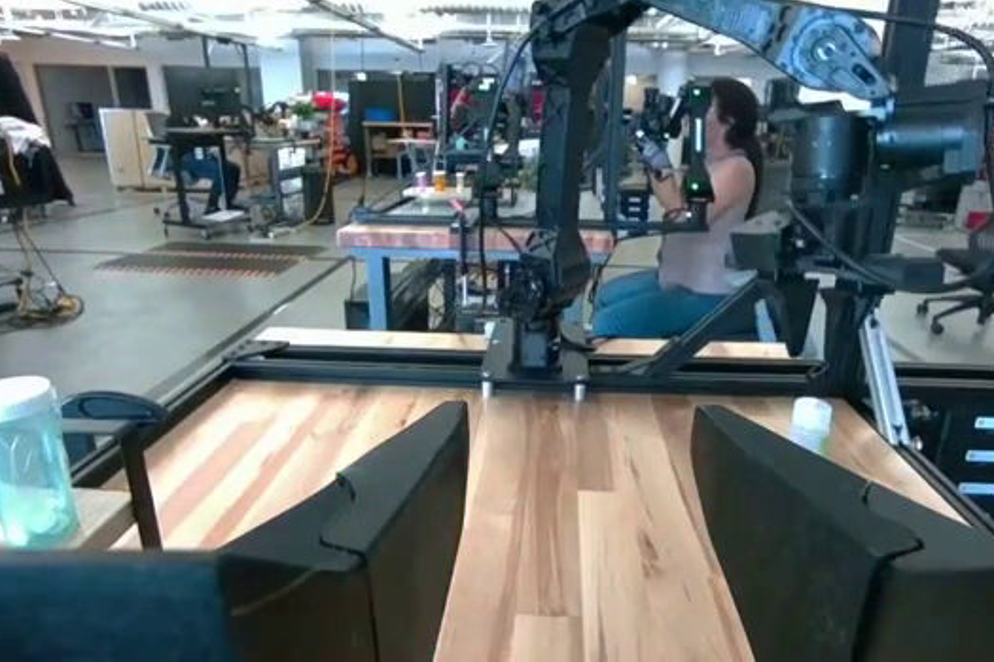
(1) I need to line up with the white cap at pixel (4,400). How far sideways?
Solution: Should be 20.0 centimetres left.
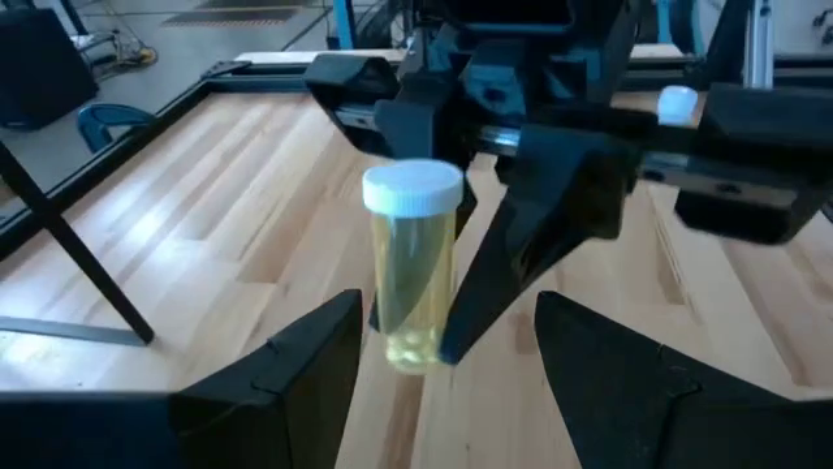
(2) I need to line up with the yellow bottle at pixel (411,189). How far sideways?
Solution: Should be 1.2 centimetres left.
